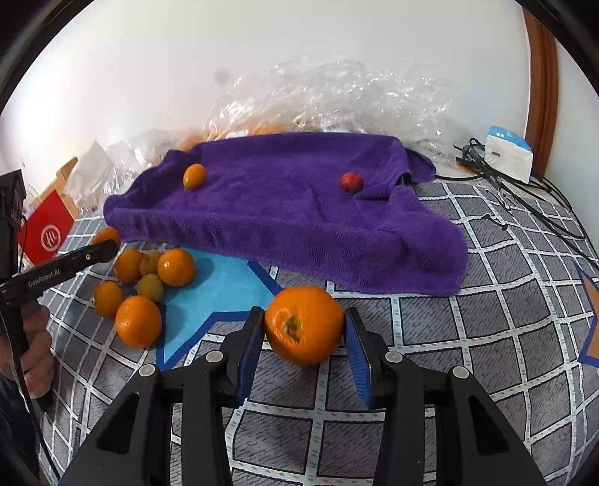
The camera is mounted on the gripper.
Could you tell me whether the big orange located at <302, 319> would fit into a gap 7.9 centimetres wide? Yes.
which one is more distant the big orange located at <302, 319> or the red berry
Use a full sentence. From the camera's viewpoint, the farther of the big orange located at <302, 319> and the red berry is the red berry.
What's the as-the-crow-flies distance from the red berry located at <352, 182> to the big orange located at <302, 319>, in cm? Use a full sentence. Measured in 3D, the distance from the red berry located at <352, 182> to the big orange located at <302, 319> is 15.4 centimetres.
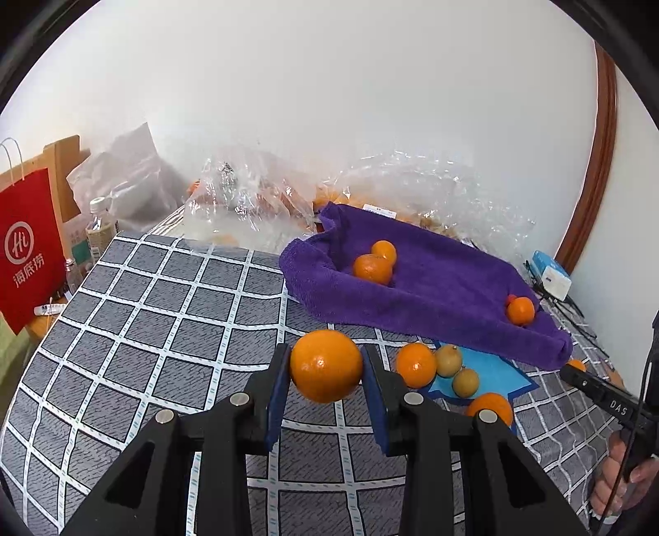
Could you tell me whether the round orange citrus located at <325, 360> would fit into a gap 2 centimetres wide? No.
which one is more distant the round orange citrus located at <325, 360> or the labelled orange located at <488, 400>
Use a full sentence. From the camera's viewpoint, the farther of the round orange citrus located at <325, 360> and the labelled orange located at <488, 400> is the labelled orange.
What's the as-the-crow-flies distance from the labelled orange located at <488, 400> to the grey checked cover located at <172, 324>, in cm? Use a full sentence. Measured in 3D, the distance from the labelled orange located at <488, 400> to the grey checked cover located at <172, 324> is 24.6 centimetres.
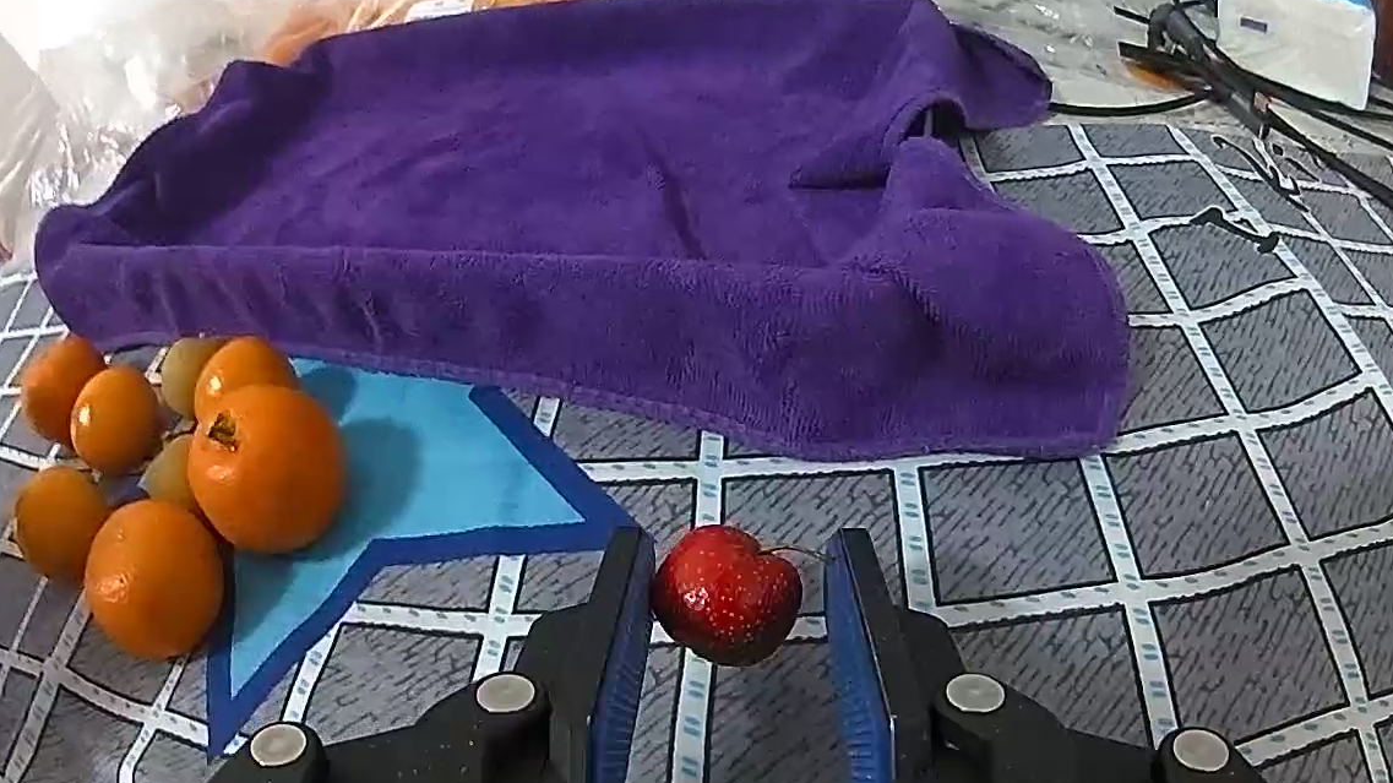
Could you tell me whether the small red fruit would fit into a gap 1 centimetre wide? No.
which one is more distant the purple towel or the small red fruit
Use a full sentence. From the camera's viewpoint, the farther of the purple towel and the small red fruit is the purple towel.
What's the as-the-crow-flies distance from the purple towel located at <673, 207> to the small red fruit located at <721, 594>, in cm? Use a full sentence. Measured in 3D, the distance from the purple towel located at <673, 207> to the small red fruit located at <721, 594> is 14.8 centimetres.
